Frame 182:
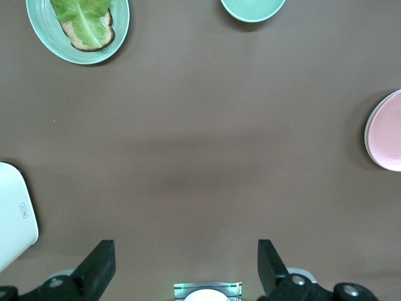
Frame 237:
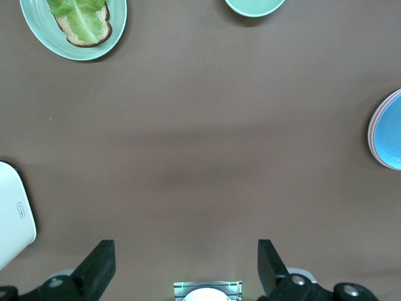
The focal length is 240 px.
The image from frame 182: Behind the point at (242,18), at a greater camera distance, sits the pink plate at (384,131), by nine centimetres.
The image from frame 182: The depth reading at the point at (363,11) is fifty centimetres.
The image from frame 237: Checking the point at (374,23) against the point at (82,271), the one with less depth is the point at (82,271).
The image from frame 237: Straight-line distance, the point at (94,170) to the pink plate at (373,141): sixty-five centimetres.
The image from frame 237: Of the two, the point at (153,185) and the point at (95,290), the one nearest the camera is the point at (95,290).
